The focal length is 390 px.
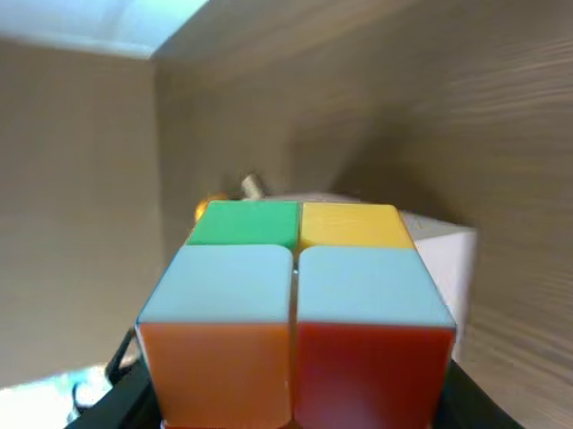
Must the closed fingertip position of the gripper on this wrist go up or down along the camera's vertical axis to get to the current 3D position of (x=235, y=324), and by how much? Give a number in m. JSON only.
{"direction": "up", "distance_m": 0.016}

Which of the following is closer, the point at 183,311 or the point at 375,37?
the point at 183,311

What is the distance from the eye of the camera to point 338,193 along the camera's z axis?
0.419 metres

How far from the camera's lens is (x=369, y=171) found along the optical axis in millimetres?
376

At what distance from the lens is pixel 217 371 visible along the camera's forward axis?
6.7 centimetres

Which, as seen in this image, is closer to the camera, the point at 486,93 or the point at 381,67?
the point at 486,93

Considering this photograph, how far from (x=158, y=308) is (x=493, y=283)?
0.277 meters

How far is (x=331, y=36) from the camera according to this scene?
407 millimetres

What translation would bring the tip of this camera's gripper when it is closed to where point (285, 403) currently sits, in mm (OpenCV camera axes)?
(2, 0, -24)

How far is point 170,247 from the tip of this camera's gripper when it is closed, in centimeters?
96.1

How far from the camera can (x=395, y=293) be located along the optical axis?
68 millimetres

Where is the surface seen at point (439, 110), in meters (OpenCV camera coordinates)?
(0.121, -0.082, 0.305)

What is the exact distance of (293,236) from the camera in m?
0.088

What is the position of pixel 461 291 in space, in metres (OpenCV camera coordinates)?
(0.132, 0.058, 0.294)

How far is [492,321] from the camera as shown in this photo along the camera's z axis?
11.17 inches

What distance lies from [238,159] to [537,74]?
448 millimetres

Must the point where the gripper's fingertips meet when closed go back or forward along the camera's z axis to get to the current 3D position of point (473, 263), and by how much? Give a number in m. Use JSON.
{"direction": "forward", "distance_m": 0.197}

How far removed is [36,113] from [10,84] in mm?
75

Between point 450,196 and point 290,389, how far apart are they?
27.0 centimetres

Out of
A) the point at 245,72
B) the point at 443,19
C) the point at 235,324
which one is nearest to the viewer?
the point at 235,324

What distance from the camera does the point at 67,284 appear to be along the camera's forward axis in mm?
911

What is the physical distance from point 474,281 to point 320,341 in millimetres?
268

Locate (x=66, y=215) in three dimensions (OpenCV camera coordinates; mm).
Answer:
(-520, 1, 902)

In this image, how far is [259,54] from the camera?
53.8 cm

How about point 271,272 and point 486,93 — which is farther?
point 486,93

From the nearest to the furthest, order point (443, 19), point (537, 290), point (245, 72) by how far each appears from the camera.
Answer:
point (537, 290)
point (443, 19)
point (245, 72)

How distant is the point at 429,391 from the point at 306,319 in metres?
0.024
